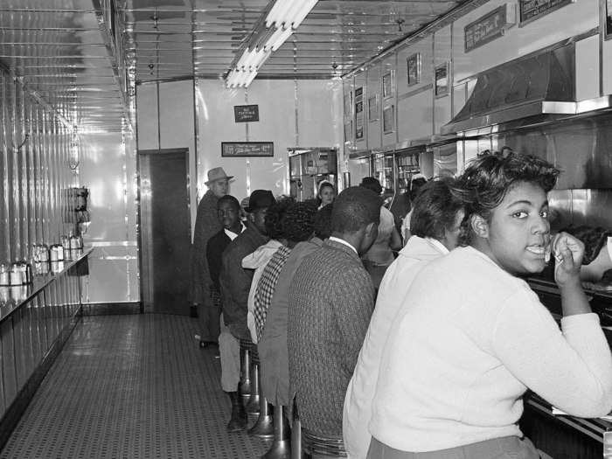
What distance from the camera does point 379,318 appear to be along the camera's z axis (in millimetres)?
2486

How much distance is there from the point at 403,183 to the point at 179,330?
11.6ft

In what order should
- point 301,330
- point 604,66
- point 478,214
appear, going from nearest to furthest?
point 478,214, point 301,330, point 604,66

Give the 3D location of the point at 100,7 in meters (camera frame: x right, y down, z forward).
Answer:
(-1.16, -1.26, 4.61)

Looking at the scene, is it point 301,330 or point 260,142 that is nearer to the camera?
point 301,330

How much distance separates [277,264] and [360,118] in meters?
7.46

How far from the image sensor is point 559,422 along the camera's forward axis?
13.9ft

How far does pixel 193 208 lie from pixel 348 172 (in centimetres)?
233

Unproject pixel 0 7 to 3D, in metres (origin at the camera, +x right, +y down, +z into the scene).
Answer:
(-1.68, -1.22, 4.49)

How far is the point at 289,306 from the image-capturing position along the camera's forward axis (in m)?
3.20

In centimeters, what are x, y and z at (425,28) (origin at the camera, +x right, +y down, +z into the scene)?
(127, -214, 866)

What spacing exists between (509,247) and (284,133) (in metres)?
10.6

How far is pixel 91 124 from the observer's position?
11695 mm

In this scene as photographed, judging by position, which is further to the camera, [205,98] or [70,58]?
[205,98]

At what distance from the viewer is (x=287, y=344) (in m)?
3.71

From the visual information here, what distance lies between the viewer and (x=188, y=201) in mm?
12086

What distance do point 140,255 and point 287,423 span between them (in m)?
7.83

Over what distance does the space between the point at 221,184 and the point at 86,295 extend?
4.04 m

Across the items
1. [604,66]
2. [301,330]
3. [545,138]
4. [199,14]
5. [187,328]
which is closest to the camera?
[301,330]

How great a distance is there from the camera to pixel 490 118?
240 inches

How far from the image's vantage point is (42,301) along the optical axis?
26.4ft

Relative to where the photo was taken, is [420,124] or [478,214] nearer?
[478,214]

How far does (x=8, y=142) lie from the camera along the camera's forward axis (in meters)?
7.21
